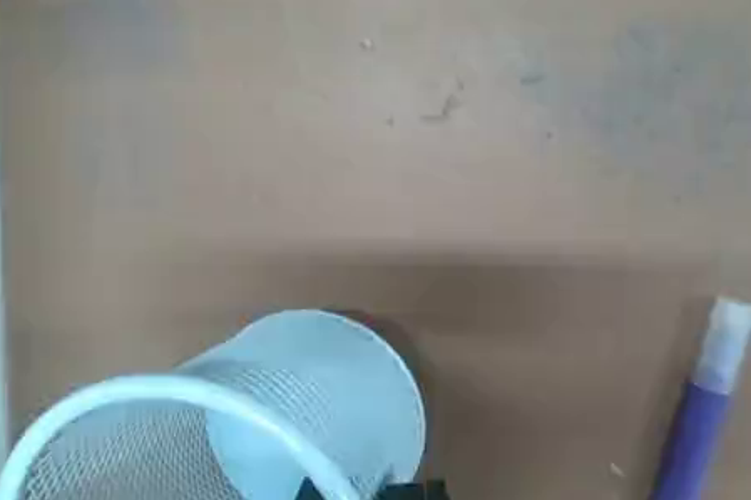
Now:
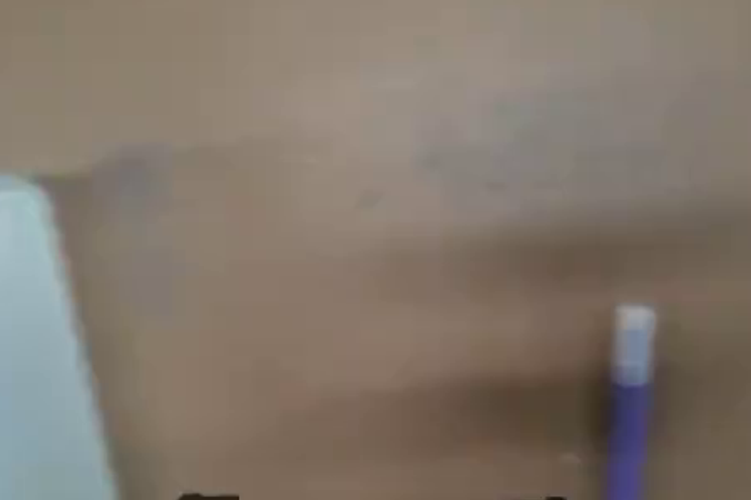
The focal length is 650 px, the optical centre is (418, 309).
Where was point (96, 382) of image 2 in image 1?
[8, 281]
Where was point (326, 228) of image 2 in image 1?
[382, 133]
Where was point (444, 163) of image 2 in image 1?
[551, 82]
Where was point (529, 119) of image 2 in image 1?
[666, 52]
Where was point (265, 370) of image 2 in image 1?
[256, 304]
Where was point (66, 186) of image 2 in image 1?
[22, 1]
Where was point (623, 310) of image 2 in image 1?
[723, 300]
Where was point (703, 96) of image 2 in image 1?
out of view
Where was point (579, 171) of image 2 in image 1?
[710, 128]
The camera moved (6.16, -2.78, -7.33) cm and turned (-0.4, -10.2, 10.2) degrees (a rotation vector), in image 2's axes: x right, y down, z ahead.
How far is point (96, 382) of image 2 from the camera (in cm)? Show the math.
Same point in image 1: (8, 281)
Lens distortion: small
Without the rotation = (8, 281) rotated by (0.4, 10.2, -10.2) degrees = (155, 336)
Shift in x = 155 - 96 = 59 px
Pixels from centre = 155 - 418 = -263 px
Depth = (focal length · move right - pixels from centre · move ahead) / shift = (650 · 6.16 - (-263) · (-7.33)) / 59 = (4004 - 1927.79) / 59 = 2076.21 / 59 = 35.2 cm
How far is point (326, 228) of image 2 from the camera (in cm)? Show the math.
Same point in image 1: (382, 133)
Lens distortion: small
Without the rotation = (382, 133) rotated by (0.4, 10.2, -10.2) degrees = (466, 127)
Shift in x = 466 - 326 = 140 px
Pixels from centre = 466 - 418 = 48 px
Depth = (focal length · move right - pixels from centre · move ahead) / shift = (650 · 6.16 - 48 · (-7.33)) / 140 = (4004 - (-351.84)) / 140 = 4355.84 / 140 = 31.1 cm
